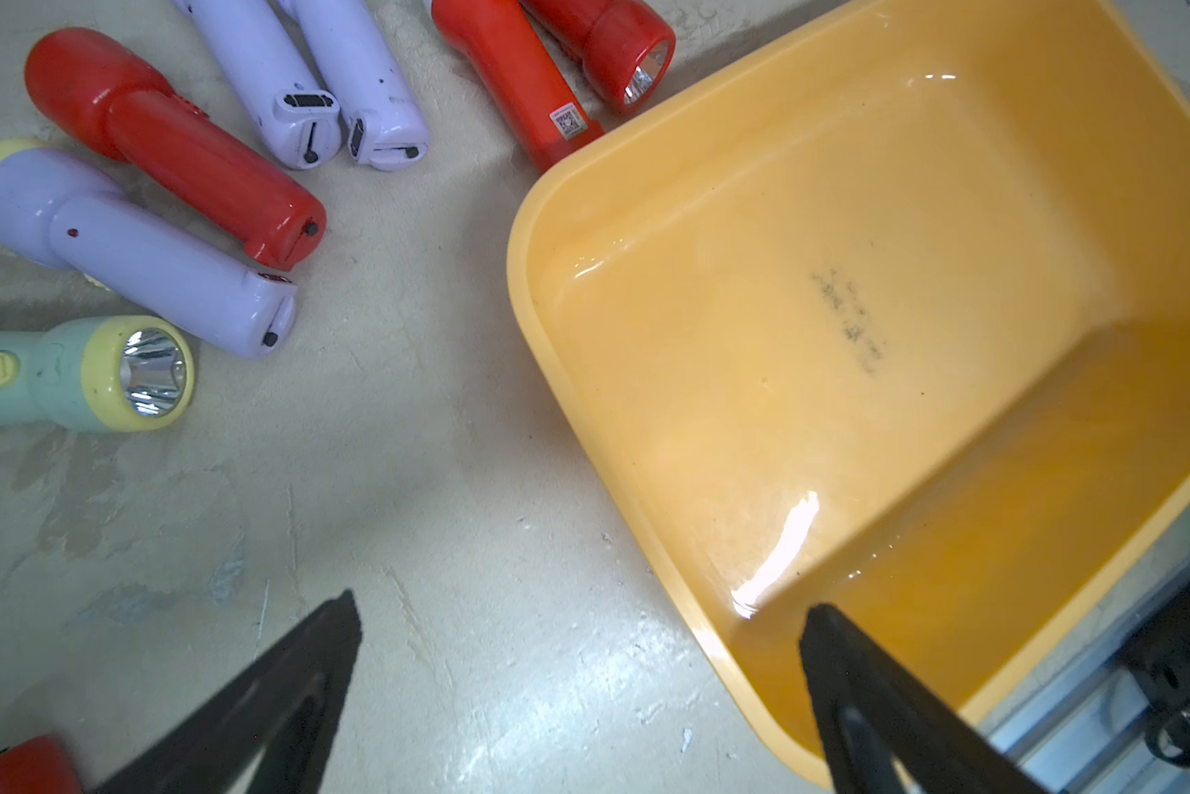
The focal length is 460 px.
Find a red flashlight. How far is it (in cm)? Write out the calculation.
Location: (101, 93)
Edges: (153, 177), (200, 110)
Size in the image = sqrt((200 - 153)^2 + (177 - 110)^2) = 82 px
Actual size ≈ 3.5 cm
Distance = focal length * actual size / size in the image = 460 * 3.5 / 82 = 19.6 cm
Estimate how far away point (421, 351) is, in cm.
23.5
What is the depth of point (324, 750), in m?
0.084
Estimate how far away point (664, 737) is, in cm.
21.8
